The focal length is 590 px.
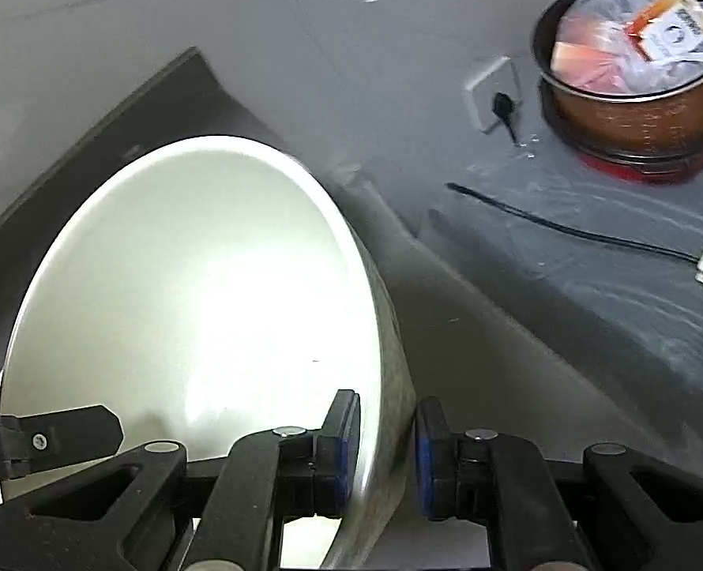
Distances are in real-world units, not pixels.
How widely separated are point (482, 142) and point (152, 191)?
27.83 inches

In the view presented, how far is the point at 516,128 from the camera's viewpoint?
0.80m

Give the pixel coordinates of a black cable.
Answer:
[570,230]

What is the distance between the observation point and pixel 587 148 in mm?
562

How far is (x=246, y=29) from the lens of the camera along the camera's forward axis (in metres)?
0.52

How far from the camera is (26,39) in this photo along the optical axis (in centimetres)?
41.1

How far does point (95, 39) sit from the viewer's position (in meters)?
0.45

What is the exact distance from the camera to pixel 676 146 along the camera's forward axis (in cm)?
51.4

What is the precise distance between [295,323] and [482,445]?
0.311 ft

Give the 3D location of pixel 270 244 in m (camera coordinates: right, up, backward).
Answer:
(-0.024, 0.012, -0.172)

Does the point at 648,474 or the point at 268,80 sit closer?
the point at 648,474

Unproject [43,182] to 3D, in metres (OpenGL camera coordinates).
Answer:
(-0.285, 0.091, -0.480)

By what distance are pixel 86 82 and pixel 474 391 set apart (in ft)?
1.39

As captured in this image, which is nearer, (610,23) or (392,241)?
(392,241)

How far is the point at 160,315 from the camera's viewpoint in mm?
188

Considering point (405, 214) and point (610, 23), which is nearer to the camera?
point (610, 23)

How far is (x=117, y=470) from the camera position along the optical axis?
8.3 centimetres

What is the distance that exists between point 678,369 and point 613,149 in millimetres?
234
